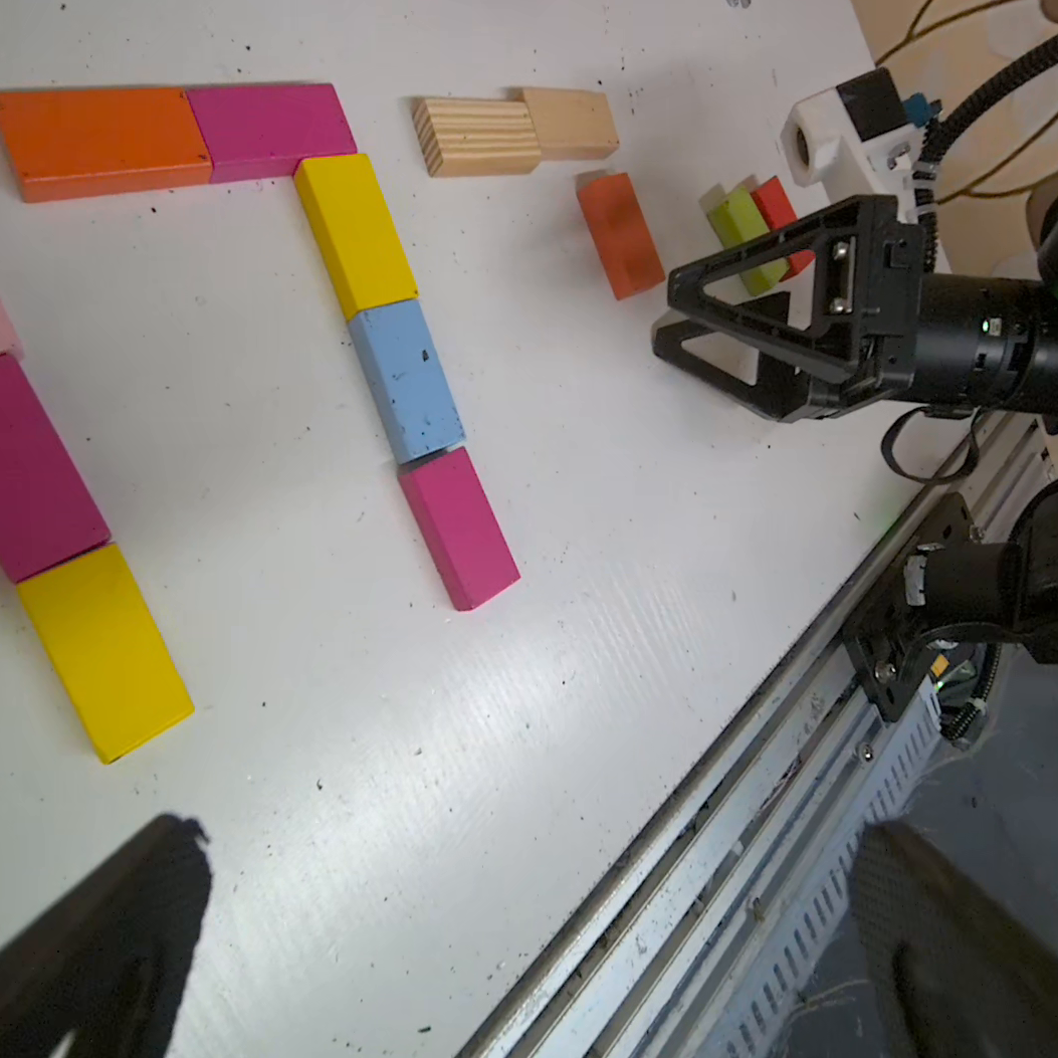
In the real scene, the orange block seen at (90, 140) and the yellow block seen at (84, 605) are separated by 0.146 metres, point to point.
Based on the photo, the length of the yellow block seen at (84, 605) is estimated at 0.057 metres.
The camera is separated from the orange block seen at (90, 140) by 0.228 metres.
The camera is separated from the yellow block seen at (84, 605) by 0.206 metres.
